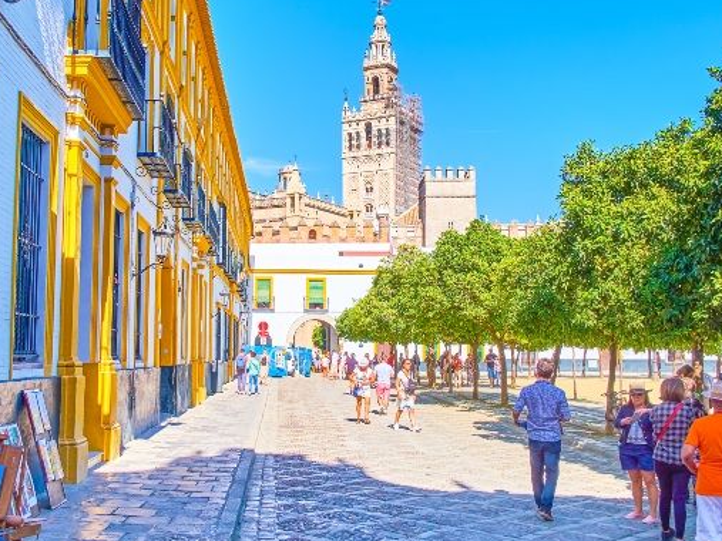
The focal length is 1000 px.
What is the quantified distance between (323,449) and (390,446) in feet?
4.28

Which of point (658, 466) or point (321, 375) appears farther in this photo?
point (321, 375)

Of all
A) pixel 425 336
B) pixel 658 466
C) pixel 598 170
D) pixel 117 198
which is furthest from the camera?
pixel 425 336

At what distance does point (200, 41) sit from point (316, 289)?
43898mm

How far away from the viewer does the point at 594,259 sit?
18774 mm

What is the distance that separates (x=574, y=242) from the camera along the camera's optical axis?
19.3m

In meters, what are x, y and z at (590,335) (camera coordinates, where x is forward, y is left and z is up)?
(21.54, -4.88, -1.38)

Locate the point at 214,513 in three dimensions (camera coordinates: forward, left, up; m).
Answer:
(9.58, 1.40, -2.32)

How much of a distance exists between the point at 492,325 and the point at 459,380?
18305 mm

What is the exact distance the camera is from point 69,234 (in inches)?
444

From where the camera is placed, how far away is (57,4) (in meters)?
10.8

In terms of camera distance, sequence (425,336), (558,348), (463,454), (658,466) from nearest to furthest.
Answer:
(658,466) < (463,454) < (558,348) < (425,336)

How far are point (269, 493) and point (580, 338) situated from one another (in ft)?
39.8

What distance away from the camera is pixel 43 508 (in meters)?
9.22

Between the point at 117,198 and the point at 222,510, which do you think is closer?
the point at 222,510

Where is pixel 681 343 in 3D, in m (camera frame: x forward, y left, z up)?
(23.03, -7.27, -1.67)

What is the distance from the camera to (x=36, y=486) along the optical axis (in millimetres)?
9137

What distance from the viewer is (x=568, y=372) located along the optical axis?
64189mm

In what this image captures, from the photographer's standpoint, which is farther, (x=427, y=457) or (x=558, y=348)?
(x=558, y=348)

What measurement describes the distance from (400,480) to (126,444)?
14.5ft

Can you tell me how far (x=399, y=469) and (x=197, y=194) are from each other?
538 inches

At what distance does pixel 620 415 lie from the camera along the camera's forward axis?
1116cm

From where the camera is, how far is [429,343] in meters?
42.6
